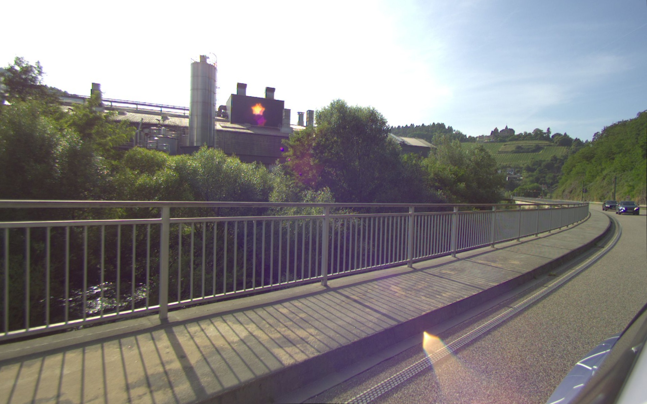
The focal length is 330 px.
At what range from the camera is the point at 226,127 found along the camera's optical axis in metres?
68.1

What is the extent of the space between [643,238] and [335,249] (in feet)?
54.0

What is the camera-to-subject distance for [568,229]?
1525 cm

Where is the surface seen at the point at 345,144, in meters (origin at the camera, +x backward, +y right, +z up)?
(-33.24, 2.61, 5.14)

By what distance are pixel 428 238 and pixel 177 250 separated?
1764 cm

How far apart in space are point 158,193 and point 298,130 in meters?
19.7

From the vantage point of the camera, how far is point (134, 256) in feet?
72.1

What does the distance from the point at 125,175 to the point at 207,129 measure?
36925mm

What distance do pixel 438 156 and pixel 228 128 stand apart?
141 feet

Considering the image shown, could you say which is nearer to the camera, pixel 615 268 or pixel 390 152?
pixel 615 268

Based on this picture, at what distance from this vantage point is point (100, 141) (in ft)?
76.2

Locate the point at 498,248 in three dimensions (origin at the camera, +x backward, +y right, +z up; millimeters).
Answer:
(-8982, 4806, -1301)

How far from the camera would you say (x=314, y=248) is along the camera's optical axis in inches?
924

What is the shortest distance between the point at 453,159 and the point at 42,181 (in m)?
65.3

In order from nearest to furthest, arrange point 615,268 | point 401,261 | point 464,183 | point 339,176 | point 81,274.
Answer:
1. point 615,268
2. point 81,274
3. point 401,261
4. point 339,176
5. point 464,183

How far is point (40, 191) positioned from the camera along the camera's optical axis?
16.2 meters

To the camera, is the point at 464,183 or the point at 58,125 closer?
the point at 58,125

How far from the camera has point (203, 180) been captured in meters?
24.0

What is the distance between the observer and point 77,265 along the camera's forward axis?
66.9ft

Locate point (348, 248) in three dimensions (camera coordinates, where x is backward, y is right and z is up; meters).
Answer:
(-22.71, 1.99, -3.27)

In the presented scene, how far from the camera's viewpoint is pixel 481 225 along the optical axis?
862 centimetres

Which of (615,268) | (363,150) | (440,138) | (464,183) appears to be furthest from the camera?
(440,138)

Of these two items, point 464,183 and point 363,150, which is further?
point 464,183
